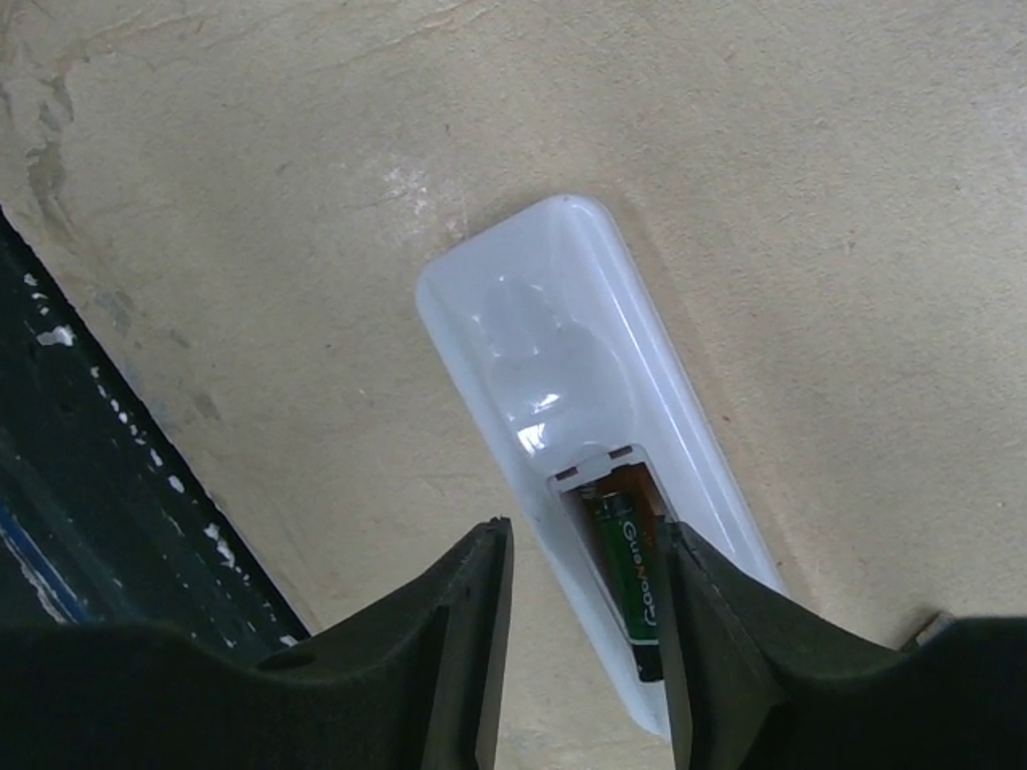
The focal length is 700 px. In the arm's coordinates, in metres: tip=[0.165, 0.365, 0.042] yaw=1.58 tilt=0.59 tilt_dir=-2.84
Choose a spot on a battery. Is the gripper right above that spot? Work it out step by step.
Battery: at (615, 512)
Going straight down, the gripper lands at: (592, 500)
Gap right in the picture ~ 0.006 m
Gap up in the picture ~ -0.003 m
Picture right, in the arm's axes = (cos(yaw), sin(yaw)) = (cos(1.58), sin(1.58)) = (-0.009, 1.000)
Picture up, in the arm's axes = (-sin(yaw), cos(yaw)) = (-1.000, -0.009)
Move = gap right * picture right + gap up * picture up = 0.006 * (-0.009, 1.000) + (-0.003) * (-1.000, -0.009) = (0.003, 0.006) m
Target = tip + move = (0.165, 0.365) + (0.003, 0.006) = (0.168, 0.371) m
Distance to move = sqrt(0.003**2 + 0.006**2) = 0.007 m
Lined up (within 0.02 m)? 0.007 < 0.02, so yes
